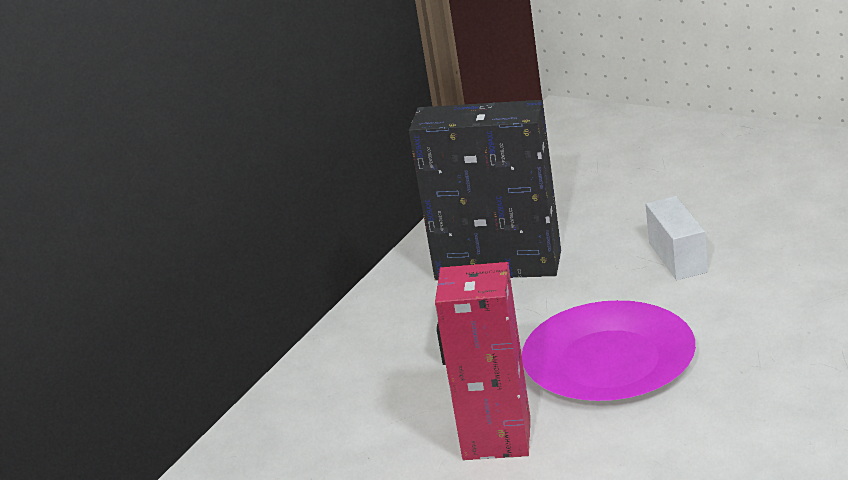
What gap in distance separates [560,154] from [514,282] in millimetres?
339

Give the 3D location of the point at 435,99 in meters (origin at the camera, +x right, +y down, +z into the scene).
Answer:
(0.024, -0.289, 3.196)

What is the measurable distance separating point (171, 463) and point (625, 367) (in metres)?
0.687

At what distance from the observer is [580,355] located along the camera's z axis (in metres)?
1.793

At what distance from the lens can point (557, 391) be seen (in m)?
1.717

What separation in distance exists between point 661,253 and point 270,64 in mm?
618

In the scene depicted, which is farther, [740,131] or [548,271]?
[740,131]

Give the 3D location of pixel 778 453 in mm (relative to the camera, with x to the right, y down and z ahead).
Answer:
(364, 219, 1598)

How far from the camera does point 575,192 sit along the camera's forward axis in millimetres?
2132

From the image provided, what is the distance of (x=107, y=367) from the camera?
1.968m

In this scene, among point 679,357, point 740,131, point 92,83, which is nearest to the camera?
point 679,357

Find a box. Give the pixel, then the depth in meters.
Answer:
(483, 360), 1.595 meters

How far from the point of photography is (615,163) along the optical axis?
7.172 ft

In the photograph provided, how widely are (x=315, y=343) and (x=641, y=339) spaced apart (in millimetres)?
399

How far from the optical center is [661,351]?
177.3 cm

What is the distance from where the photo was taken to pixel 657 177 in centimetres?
213.3

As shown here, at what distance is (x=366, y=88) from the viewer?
2388 millimetres

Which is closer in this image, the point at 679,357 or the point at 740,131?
the point at 679,357
